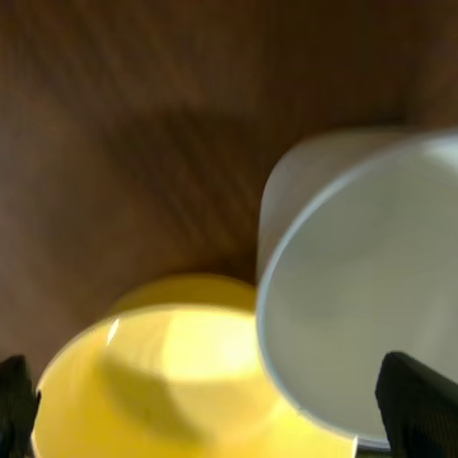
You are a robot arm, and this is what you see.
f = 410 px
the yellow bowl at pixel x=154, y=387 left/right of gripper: left
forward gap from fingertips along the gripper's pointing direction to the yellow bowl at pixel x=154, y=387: 7.5 cm
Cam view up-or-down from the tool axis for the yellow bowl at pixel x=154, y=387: down
